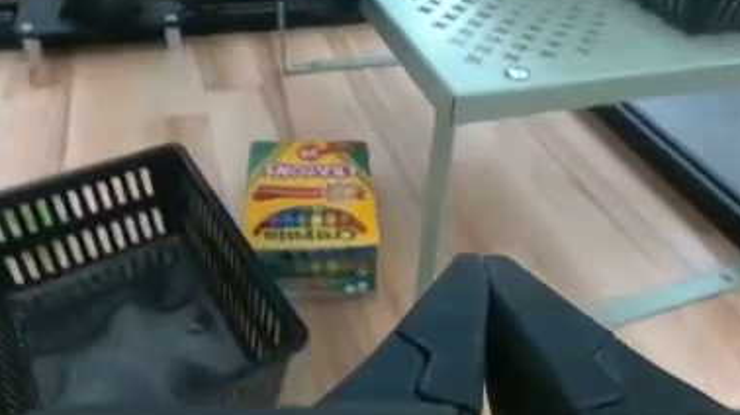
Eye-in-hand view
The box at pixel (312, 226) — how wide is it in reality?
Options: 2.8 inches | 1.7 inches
2.8 inches

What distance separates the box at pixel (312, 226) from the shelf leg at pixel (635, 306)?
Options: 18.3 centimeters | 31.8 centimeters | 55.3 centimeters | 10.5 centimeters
18.3 centimeters

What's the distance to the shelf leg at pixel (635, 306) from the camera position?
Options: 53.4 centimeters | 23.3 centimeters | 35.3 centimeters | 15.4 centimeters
35.3 centimeters

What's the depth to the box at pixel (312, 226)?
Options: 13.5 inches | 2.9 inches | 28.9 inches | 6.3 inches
13.5 inches

